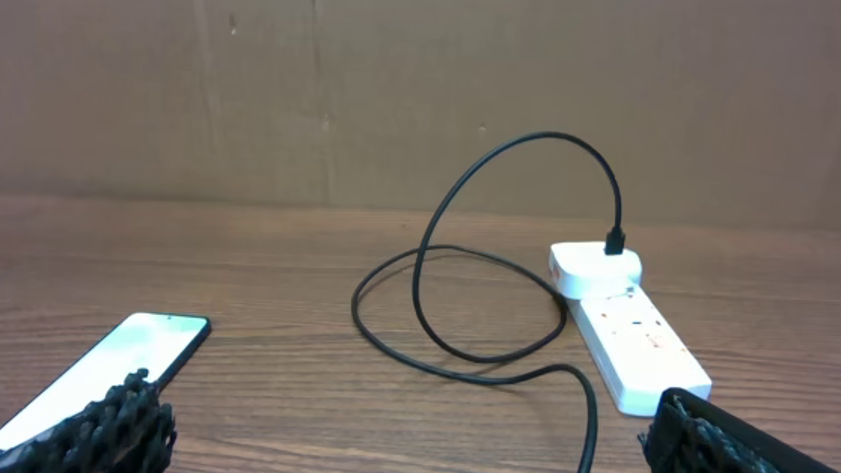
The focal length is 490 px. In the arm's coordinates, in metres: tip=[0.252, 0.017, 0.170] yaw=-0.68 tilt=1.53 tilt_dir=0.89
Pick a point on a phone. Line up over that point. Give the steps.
Phone: at (91, 377)
Where the gripper would land: below the picture
Offset right in the picture: about -0.232 m
Offset up in the picture: about 0.193 m
Picture right, in the arm's axes = (cos(yaw), sin(yaw)) = (cos(-0.68), sin(-0.68)) = (0.778, -0.629)
Picture up, in the arm's axes = (-sin(yaw), cos(yaw)) = (0.629, 0.778)
Move = offset right * picture right + offset up * picture up = -0.232 * (0.778, -0.629) + 0.193 * (0.629, 0.778) = (-0.059, 0.296) m
Goal = tip + move = (0.252, 0.017) + (-0.059, 0.296) = (0.193, 0.313) m
Length of the move = sqrt((-0.059)^2 + 0.296^2) = 0.302 m
Lined up already (within 0.02 m)? 0.302 >= 0.02, so no
